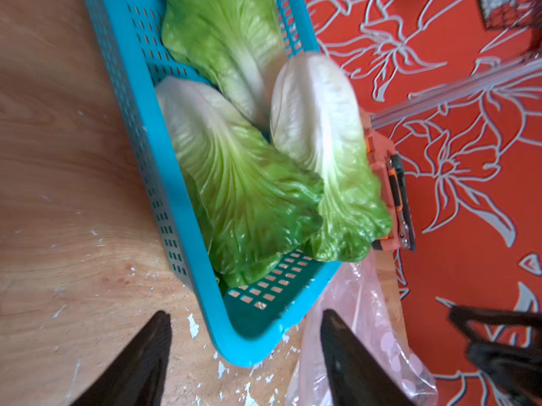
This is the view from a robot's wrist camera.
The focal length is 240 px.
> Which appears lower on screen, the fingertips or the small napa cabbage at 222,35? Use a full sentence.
The fingertips are lower in the picture.
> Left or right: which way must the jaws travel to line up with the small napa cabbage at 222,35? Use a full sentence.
The small napa cabbage at 222,35 is positioned to the gripper's left.
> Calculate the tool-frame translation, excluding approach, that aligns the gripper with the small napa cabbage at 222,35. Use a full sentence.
Aligning the claw with the small napa cabbage at 222,35 in gripper coordinates takes 2.2 cm left and 10.7 cm up.
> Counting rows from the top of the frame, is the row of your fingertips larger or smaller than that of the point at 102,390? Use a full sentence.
The row number is smaller for the fingertips.
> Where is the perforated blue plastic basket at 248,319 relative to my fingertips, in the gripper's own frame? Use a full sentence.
The TCP reaches the perforated blue plastic basket at 248,319 after a tool-frame translation of 0.3 cm right, 5.9 cm down and 4.3 cm forward.
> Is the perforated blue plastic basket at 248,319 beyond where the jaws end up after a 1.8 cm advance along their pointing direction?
yes
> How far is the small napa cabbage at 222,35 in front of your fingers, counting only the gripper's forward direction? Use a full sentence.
Along the tool axis, the small napa cabbage at 222,35 sits beyond the tool tip by 22.7 cm.
